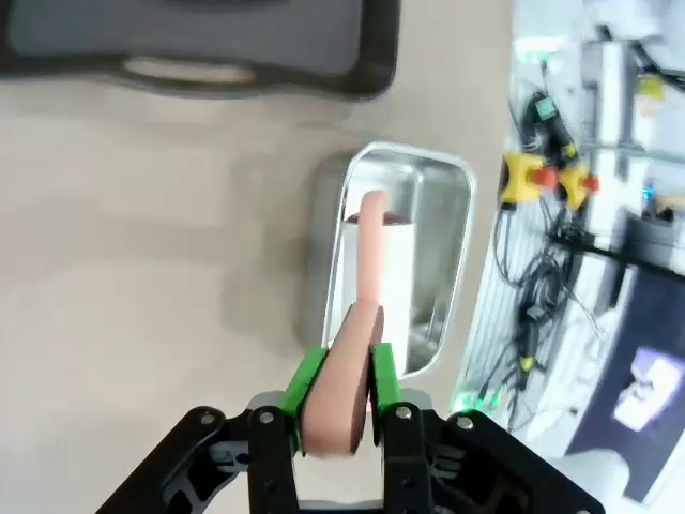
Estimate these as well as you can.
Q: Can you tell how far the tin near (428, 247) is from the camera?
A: 34.4 centimeters
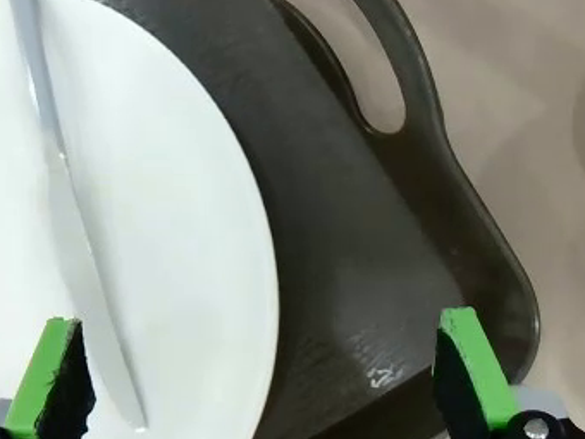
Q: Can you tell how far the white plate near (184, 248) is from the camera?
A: 23.4 centimeters
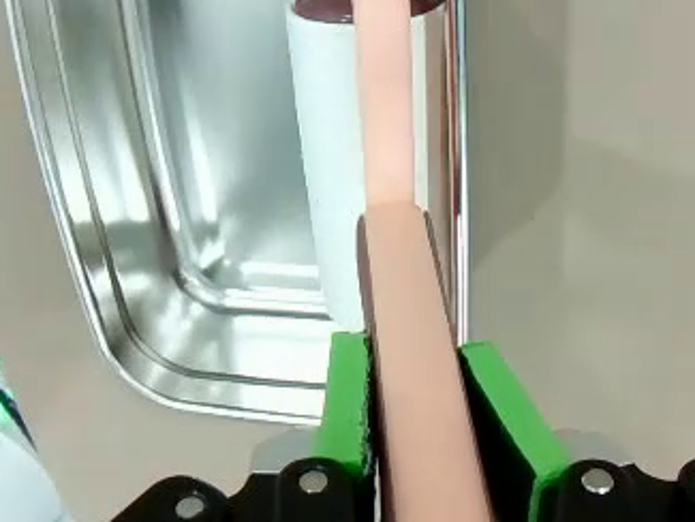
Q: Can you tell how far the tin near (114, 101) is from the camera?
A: 25.1 centimeters
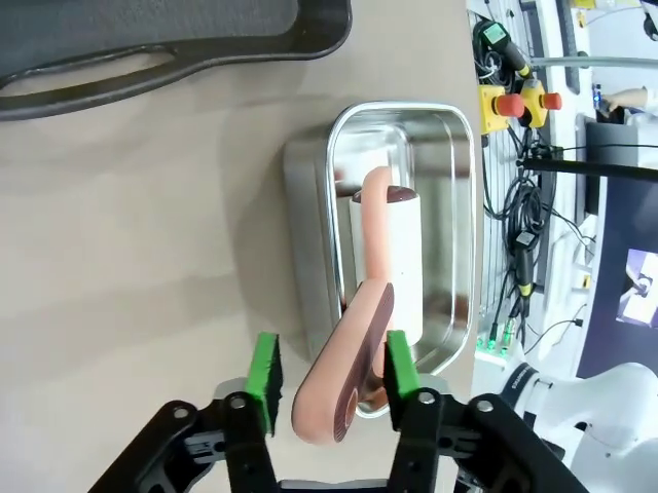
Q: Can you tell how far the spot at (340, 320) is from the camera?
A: 17.5 centimeters
